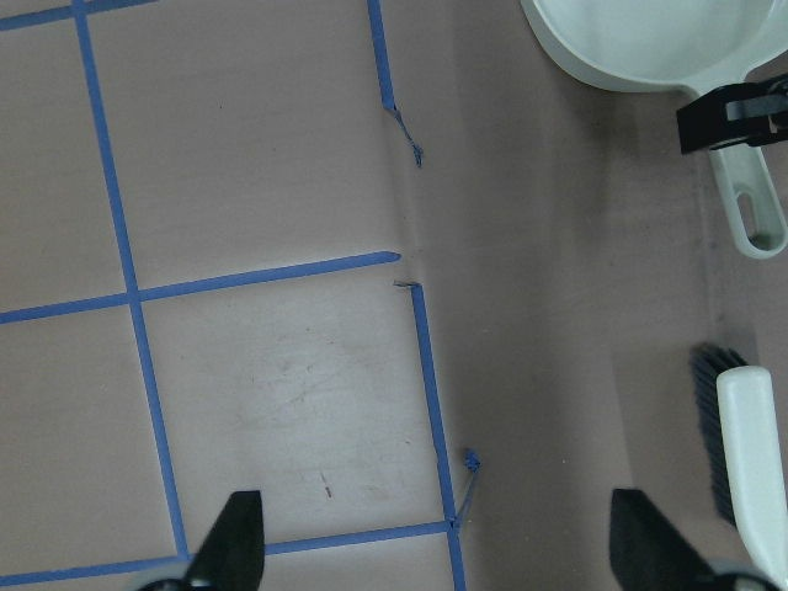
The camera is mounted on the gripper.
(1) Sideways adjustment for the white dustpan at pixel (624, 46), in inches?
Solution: right 6.5
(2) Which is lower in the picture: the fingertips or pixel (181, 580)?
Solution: pixel (181, 580)
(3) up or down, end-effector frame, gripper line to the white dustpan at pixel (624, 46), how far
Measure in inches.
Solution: up 8.8
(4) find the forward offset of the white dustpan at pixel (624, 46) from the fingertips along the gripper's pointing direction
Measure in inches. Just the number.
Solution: 12.6
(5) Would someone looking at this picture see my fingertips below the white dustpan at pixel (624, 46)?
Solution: yes
